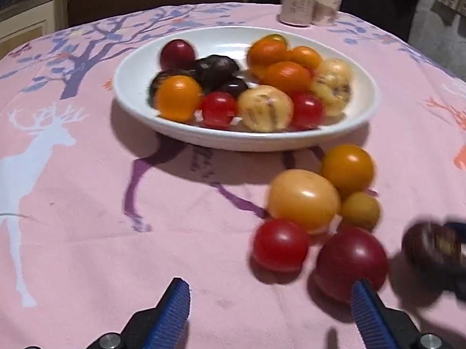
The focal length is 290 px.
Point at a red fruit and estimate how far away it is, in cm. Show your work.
Location: (352, 256)
Edge pixels: (324, 294), (377, 240)
Apparent size = √((377 − 324)² + (294 − 240)²) = 76 px
Actual size ≈ 3.7 cm
Distance = focal length × actual size ÷ apparent size = 290 × 3.7 ÷ 76 = 14.1 cm
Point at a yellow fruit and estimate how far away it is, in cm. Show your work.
Location: (360, 211)
Edge pixels: (342, 204), (380, 215)
Apparent size = √((380 − 342)² + (215 − 204)²) = 40 px
Actual size ≈ 2.4 cm
Distance = focal length × actual size ÷ apparent size = 290 × 2.4 ÷ 40 = 17.4 cm
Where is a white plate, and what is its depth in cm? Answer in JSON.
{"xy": [137, 70], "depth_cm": 25.3}
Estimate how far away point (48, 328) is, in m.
0.112
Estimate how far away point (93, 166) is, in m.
0.192
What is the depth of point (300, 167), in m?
0.214
